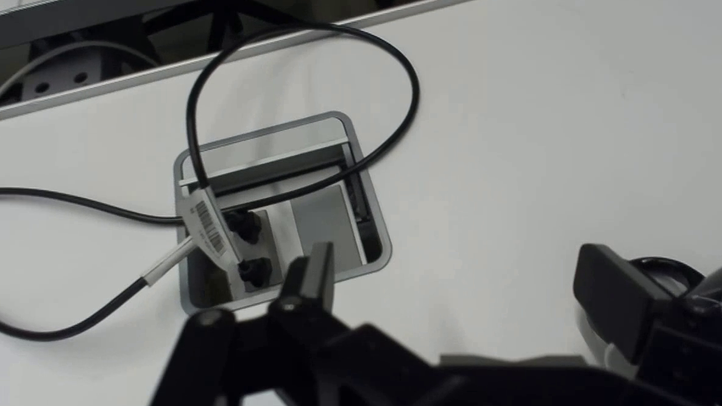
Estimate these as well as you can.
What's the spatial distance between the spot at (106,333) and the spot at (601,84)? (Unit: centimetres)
45.2
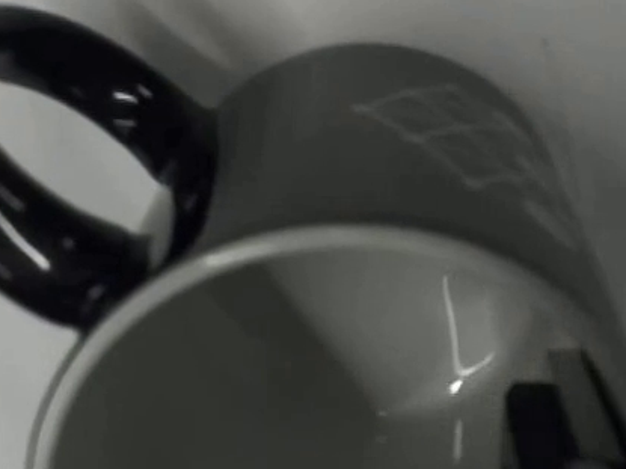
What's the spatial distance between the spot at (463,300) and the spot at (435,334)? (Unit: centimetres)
1.0
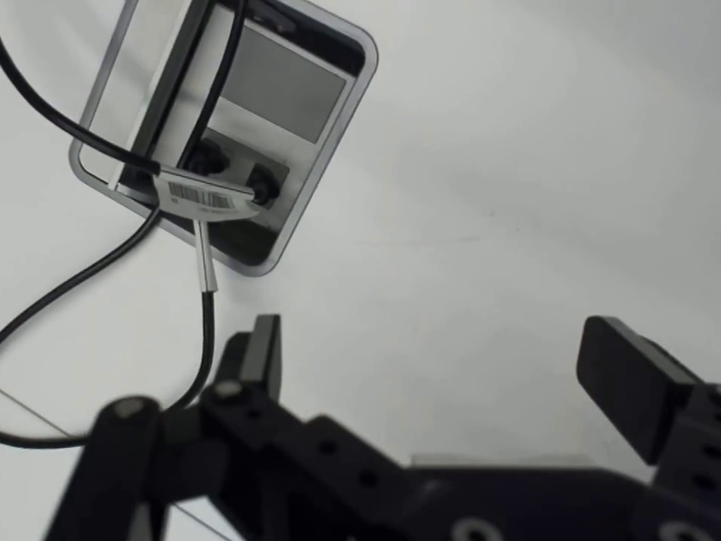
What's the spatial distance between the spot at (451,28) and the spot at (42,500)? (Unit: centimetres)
43.0
